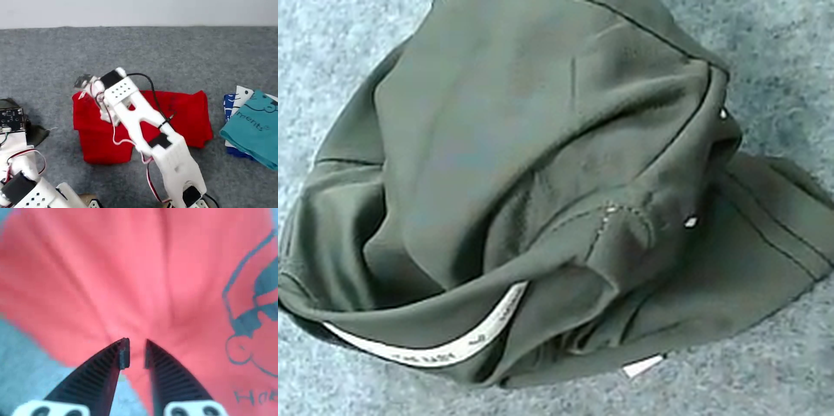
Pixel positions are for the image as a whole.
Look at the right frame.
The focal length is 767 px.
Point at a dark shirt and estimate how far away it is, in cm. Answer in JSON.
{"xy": [536, 156], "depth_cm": 19.4}
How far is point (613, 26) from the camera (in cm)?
20.0
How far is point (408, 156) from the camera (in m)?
0.220
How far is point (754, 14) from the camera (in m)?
0.265
